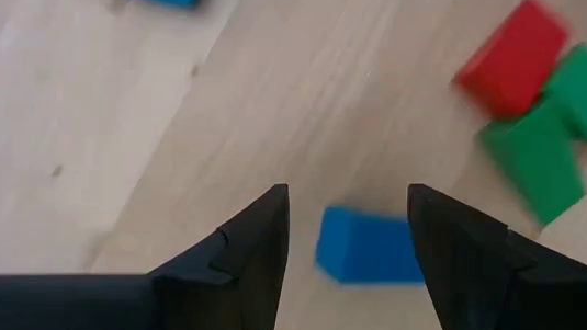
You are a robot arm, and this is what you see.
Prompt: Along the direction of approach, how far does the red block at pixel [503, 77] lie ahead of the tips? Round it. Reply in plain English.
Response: 6 centimetres along the approach axis.

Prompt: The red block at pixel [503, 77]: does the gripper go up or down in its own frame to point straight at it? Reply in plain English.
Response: To aim directly at the red block at pixel [503, 77], the end effector must shift, in its own frame, up.

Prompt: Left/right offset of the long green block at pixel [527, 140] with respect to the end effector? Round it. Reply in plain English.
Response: It comes to 9 centimetres right.

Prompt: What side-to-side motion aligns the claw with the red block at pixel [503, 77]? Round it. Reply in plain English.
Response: For the red block at pixel [503, 77]: 7 centimetres right.

